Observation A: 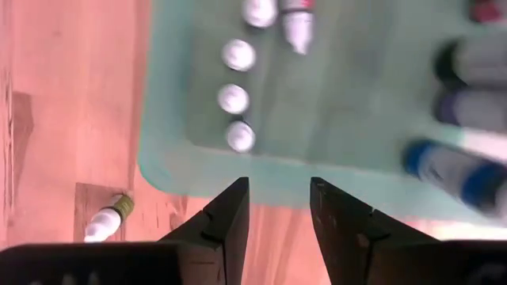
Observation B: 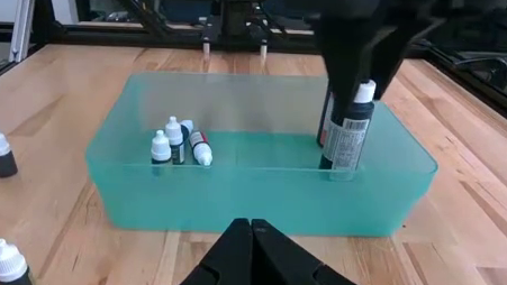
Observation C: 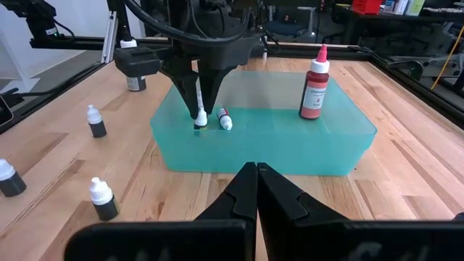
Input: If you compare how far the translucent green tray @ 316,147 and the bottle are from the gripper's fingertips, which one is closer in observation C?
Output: the translucent green tray
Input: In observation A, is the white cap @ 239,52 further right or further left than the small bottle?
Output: left
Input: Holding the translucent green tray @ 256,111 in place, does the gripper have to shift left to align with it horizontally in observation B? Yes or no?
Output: no
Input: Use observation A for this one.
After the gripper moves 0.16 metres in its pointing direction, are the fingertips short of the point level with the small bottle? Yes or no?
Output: no
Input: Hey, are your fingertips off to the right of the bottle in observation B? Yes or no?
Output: yes
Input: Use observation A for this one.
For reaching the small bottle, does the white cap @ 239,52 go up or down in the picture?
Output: down
